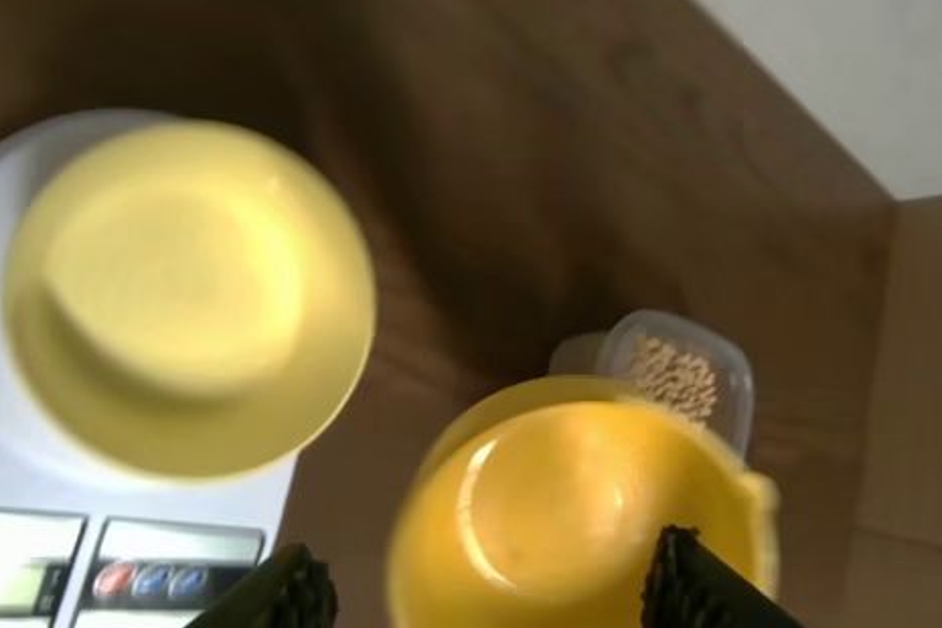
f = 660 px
Query: How long is a straight line from the fingertips to the scale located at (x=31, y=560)? [m]
Result: 0.230 m
